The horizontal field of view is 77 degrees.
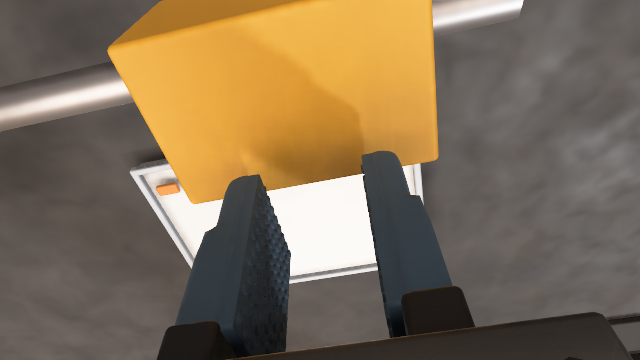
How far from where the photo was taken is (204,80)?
0.382ft

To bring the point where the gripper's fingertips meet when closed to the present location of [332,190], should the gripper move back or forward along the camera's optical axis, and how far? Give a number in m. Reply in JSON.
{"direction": "forward", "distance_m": 0.206}

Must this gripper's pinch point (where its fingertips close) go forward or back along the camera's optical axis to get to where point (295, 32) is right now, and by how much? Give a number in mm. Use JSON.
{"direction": "back", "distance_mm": 23}

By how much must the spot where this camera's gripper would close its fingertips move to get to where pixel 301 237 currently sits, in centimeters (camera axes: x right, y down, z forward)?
(-1.8, 4.4, 24.0)

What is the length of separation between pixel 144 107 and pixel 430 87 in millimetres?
86

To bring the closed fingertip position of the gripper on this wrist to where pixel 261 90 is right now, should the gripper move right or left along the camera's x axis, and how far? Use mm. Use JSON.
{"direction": "left", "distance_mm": 18}

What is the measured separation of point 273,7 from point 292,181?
0.057m

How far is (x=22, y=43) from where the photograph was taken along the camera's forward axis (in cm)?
26.7

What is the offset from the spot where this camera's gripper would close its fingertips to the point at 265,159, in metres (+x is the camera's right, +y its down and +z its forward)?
(-0.019, -0.016, 0.003)

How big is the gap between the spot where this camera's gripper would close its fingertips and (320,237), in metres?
0.245

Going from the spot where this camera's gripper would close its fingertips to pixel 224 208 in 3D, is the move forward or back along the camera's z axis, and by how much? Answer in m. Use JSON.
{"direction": "back", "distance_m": 0.020}

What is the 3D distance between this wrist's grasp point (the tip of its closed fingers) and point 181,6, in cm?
8.1

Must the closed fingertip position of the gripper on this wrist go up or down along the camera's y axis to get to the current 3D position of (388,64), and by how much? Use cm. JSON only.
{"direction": "up", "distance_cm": 4.2}

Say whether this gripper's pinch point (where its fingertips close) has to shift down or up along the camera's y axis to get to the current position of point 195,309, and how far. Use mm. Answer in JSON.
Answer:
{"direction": "down", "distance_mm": 18}

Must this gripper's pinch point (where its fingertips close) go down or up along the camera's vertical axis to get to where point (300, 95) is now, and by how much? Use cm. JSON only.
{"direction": "up", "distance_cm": 3.5}

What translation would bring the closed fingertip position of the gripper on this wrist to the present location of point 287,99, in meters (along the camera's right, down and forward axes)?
(-0.011, -0.034, -0.010)

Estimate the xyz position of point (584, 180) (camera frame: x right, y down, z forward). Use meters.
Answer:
(0.230, 0.000, 0.348)

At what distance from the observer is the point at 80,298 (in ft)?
1.438

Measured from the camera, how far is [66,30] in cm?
26.3

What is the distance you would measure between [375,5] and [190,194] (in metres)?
0.088
